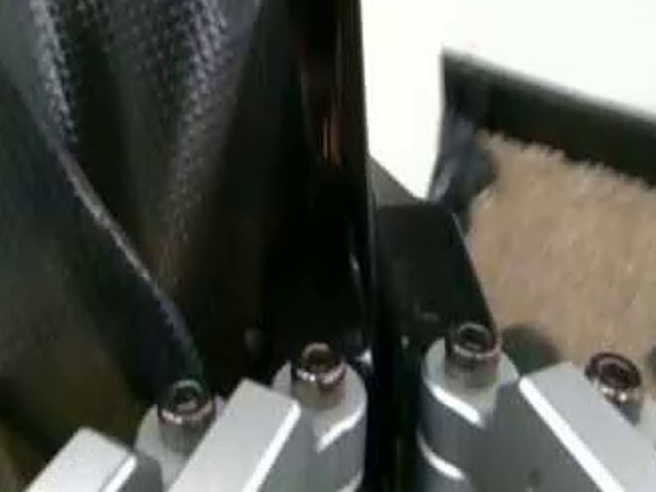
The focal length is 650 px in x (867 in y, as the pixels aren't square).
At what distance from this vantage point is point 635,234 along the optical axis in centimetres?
51.6

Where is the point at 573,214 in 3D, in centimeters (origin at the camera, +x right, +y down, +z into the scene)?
(19.3, -2.0, 52.9)

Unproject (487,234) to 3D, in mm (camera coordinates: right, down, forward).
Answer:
(124, -8, 523)

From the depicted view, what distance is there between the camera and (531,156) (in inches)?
21.94

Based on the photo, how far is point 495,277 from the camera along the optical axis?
1.652 ft

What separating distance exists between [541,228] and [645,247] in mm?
75

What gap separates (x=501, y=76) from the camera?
555mm

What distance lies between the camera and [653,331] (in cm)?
48.0

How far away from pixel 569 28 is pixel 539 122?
67 millimetres

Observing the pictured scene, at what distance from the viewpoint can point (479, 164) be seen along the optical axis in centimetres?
55.5

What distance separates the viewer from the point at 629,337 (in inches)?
18.89

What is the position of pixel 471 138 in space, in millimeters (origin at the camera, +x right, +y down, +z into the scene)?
(122, -70, 566)

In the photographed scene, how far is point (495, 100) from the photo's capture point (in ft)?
1.86

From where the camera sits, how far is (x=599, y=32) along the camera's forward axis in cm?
50.8

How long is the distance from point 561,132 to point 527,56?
5.6 cm

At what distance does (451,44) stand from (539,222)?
0.14m
